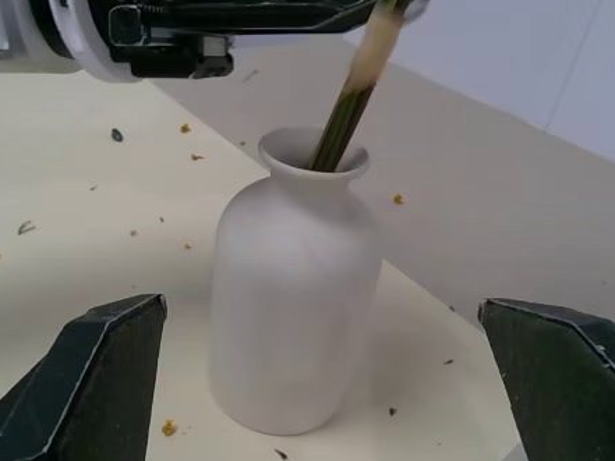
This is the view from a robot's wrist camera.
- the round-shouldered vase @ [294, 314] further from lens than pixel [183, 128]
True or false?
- false
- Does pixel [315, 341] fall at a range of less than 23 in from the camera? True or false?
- true
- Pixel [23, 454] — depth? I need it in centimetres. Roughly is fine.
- approximately 6 cm
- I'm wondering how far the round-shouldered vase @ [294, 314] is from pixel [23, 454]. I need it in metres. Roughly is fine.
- approximately 0.18 m
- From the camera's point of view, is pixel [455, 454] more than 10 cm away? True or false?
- true
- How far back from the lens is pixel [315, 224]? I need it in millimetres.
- approximately 220 mm
